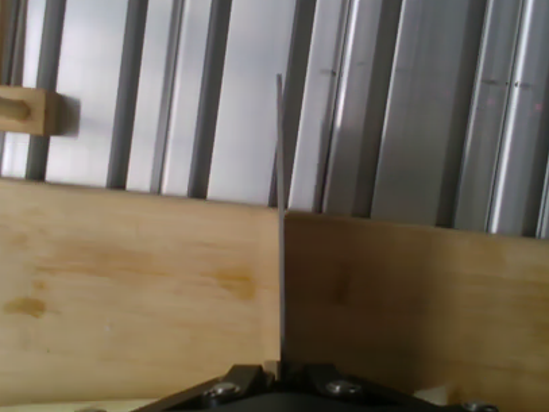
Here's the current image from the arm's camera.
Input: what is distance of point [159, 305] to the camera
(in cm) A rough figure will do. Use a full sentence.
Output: From the lens, point [159, 305] is about 28 cm away.
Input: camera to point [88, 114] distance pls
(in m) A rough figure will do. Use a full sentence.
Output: Point [88, 114] lies at roughly 0.30 m from the camera.
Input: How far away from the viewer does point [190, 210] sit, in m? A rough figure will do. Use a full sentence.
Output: From the lens, point [190, 210] is about 0.28 m away.
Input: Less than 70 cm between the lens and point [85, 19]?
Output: Yes
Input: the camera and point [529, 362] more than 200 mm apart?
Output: Yes
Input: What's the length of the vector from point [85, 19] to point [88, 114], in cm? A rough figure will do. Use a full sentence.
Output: The distance from point [85, 19] to point [88, 114] is 4 cm.
